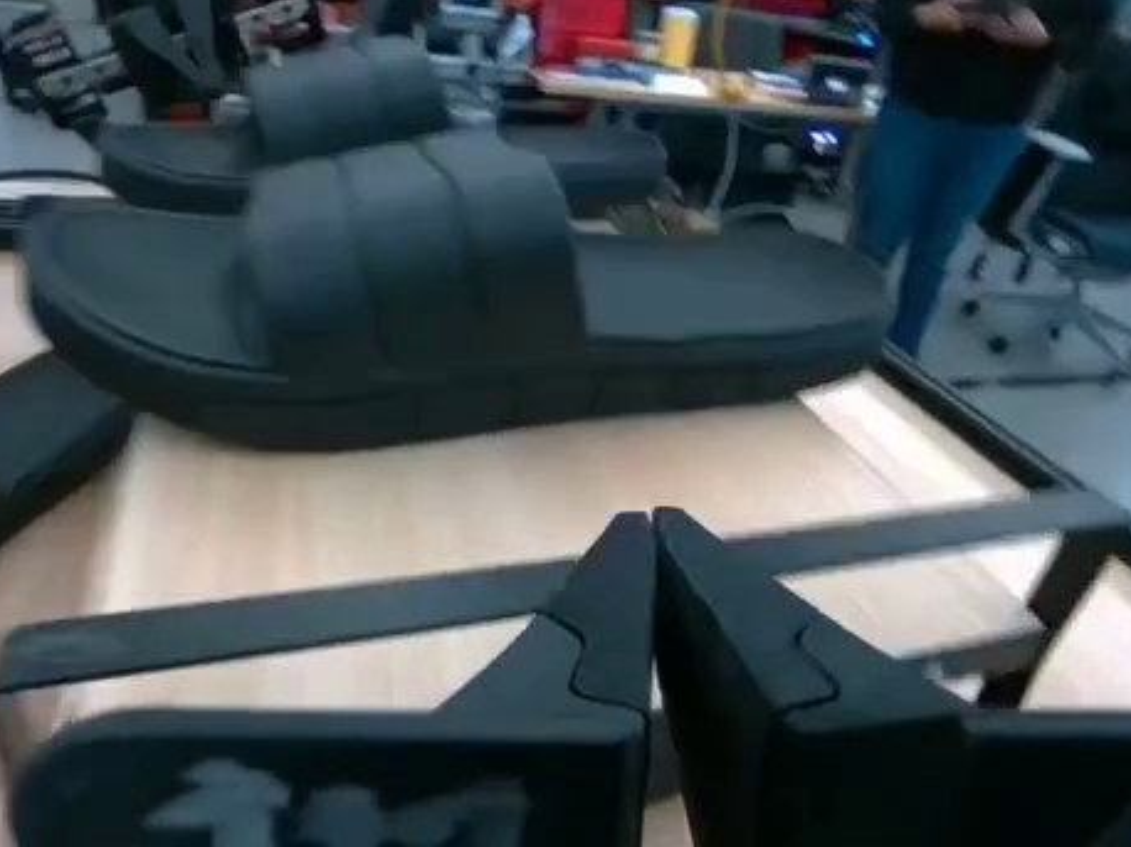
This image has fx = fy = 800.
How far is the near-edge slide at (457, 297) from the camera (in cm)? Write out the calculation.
True size: about 8.6 cm
Endpoints: (439, 136), (473, 431)
Apparent size = sqrt((473 - 439)^2 + (431 - 136)^2) = 297 px
Depth = focal length * true size / apparent size = 800 * 8.6 / 297 = 23.2 cm
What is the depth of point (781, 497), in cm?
23.7
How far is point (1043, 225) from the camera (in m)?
2.852
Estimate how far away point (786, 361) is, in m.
0.278
